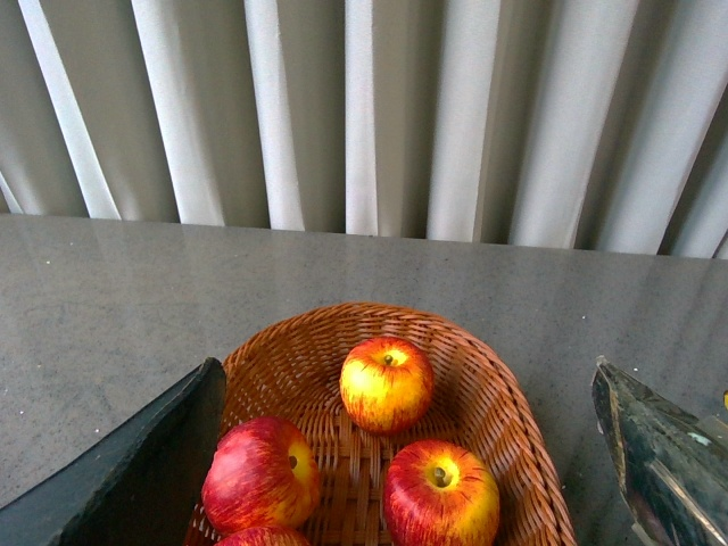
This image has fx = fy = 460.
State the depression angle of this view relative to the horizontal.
31°
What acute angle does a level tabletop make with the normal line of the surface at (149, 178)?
6°
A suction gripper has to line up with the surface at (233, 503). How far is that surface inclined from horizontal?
55°
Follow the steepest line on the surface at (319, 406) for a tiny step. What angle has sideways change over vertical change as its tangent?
89°
